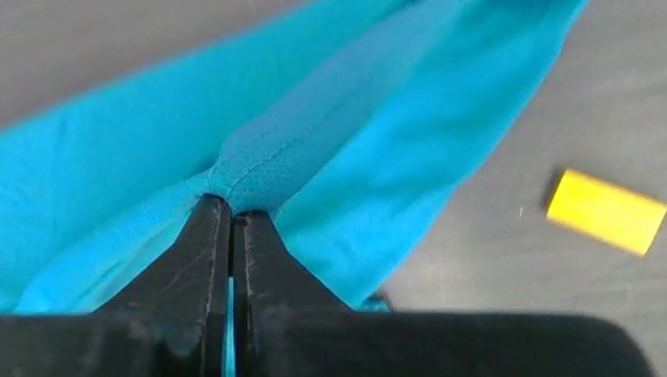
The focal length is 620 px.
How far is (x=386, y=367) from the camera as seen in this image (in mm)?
34

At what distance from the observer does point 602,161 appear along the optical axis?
34.8 cm

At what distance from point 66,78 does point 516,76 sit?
0.946ft

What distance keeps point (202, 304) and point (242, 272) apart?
0.015m

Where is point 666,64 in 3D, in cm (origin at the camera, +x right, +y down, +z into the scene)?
(16.7, -6.4, 33.6)

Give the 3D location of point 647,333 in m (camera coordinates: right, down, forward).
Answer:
(0.161, 0.074, 0.355)

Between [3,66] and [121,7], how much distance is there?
106mm

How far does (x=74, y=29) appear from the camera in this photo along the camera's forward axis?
1.322 feet

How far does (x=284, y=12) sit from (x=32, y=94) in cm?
19.4

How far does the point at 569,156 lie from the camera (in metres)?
0.351

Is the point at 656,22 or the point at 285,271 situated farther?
the point at 656,22

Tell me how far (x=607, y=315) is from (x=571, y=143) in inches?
3.69

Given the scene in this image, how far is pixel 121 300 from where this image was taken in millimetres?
83

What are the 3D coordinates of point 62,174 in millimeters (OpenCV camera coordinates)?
(-159, -8, 349)

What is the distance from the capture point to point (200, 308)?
81mm

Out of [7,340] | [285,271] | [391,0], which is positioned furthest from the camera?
[391,0]

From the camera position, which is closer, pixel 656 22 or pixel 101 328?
pixel 101 328

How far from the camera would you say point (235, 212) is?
132 mm

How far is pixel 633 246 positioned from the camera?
1.122 feet

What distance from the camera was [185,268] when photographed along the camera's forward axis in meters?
0.096

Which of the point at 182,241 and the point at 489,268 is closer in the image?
the point at 182,241

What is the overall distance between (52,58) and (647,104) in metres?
0.365

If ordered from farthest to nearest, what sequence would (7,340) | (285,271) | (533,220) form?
(533,220) → (285,271) → (7,340)
